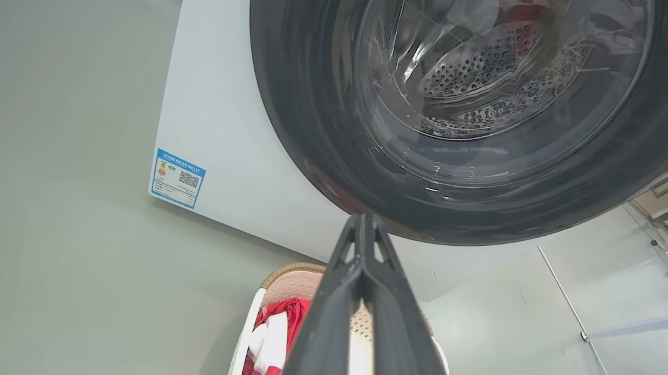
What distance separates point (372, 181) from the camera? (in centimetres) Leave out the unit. 43.1
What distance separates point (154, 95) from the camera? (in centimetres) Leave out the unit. 64.1
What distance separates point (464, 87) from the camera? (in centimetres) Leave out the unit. 38.5
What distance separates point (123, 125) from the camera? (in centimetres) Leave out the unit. 56.4
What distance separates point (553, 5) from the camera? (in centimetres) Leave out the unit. 30.4
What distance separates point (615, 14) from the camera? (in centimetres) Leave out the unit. 28.3
